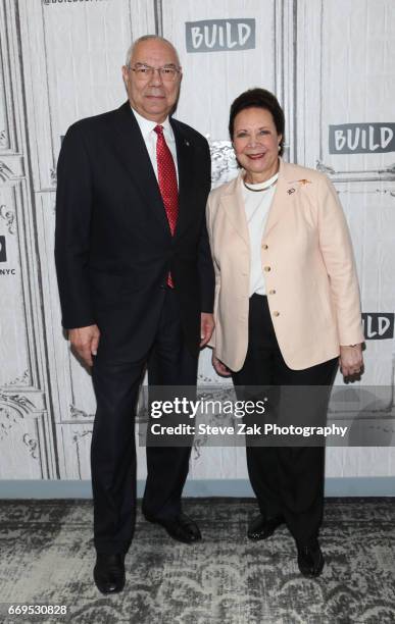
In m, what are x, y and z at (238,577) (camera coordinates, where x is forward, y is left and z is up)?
(2.22, -0.16, -1.01)

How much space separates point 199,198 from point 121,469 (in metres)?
1.08

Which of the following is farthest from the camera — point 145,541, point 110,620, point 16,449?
point 16,449

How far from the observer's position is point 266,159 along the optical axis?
6.84ft

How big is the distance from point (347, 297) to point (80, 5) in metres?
1.67

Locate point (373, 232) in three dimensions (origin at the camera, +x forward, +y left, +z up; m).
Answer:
(2.64, -0.79, 0.36)

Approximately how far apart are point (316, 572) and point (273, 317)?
3.25 ft

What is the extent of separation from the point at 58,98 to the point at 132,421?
144 centimetres

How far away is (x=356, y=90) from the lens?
251cm

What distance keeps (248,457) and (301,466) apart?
292 mm

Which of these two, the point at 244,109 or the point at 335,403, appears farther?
the point at 335,403

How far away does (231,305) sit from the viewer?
2191mm

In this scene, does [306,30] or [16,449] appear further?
[16,449]

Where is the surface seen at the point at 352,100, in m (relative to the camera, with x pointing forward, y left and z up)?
(2.52, -0.67, 0.91)

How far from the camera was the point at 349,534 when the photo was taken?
8.13ft

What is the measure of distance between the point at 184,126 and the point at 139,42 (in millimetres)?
387

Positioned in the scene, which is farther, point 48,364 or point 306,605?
point 48,364

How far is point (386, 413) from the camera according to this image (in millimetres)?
2816

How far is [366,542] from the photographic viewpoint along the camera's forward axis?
95.1 inches

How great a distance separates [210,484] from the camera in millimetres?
2896

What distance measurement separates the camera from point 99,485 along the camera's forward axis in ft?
7.13

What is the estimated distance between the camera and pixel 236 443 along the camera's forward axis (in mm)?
2887

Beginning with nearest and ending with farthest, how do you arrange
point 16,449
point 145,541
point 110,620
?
point 110,620 < point 145,541 < point 16,449
